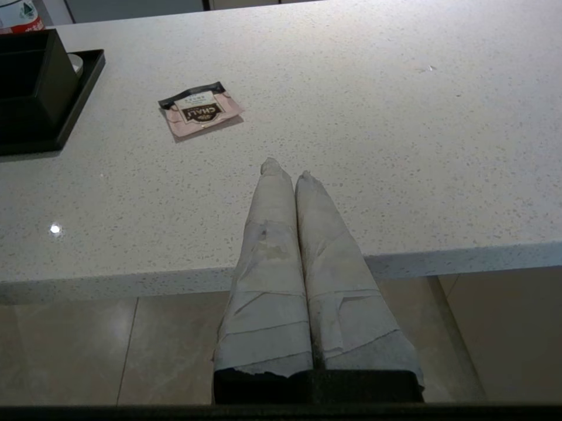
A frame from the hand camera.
In camera coordinates, the surface at (211, 158) has a depth of 16.7 inches.
The distance from the camera to the surface at (37, 360) is 46.6 inches.
The straight-line distance between the surface at (211, 158) and the surface at (37, 360) is 46.4 inches.
Of the surface at (154, 161) and the surface at (371, 222), the more remote from the camera is the surface at (154, 161).
From the lens, the surface at (47, 50) is about 17.5 inches away.
The camera is separated from the surface at (8, 359) by 46.7 inches.
